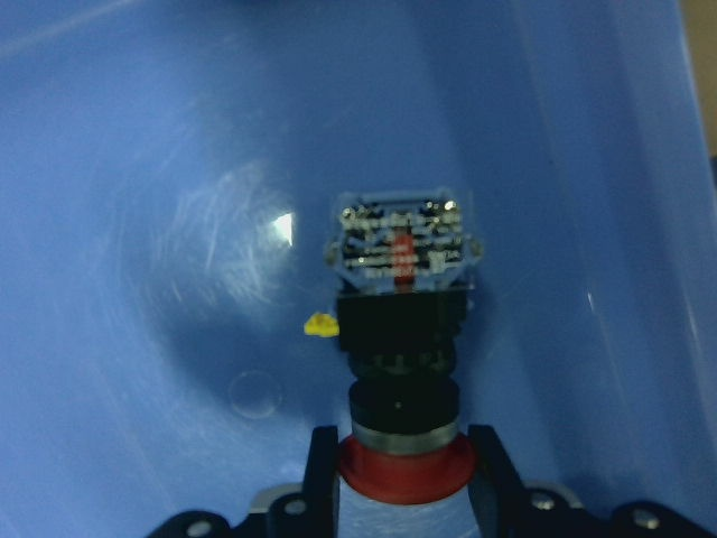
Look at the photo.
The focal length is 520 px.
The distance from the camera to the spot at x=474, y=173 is 0.152 m.
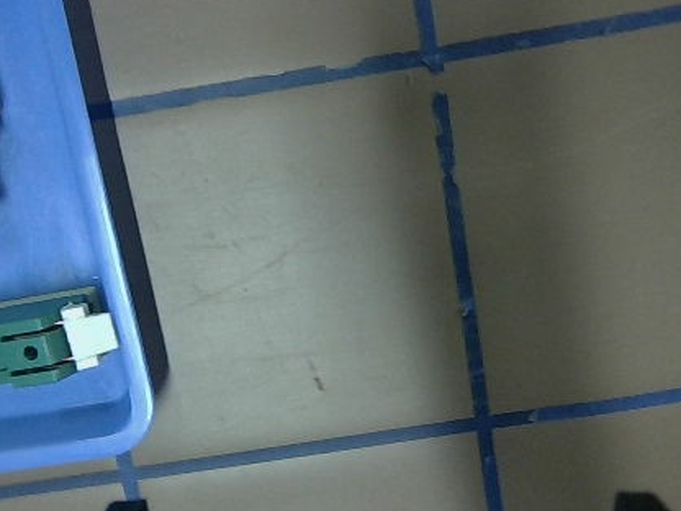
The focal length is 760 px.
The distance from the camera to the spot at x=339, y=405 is 0.500 m.
